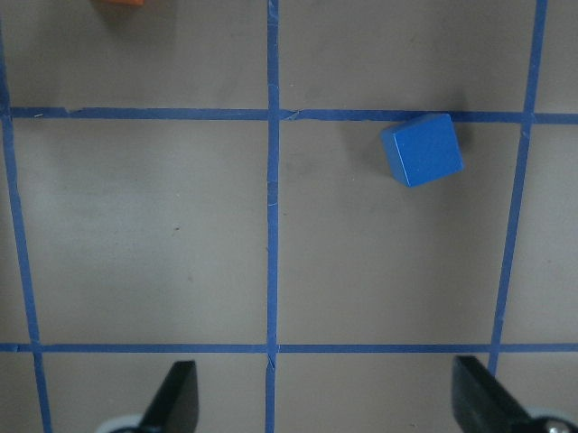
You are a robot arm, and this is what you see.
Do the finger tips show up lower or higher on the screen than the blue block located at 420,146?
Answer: Lower.
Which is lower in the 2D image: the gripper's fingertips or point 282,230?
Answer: The gripper's fingertips.
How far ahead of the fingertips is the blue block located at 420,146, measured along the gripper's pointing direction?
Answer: 0.199 m.
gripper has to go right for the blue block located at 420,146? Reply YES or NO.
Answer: YES.
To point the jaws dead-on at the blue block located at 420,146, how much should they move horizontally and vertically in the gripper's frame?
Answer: Right by 0.094 m, up by 0.094 m.
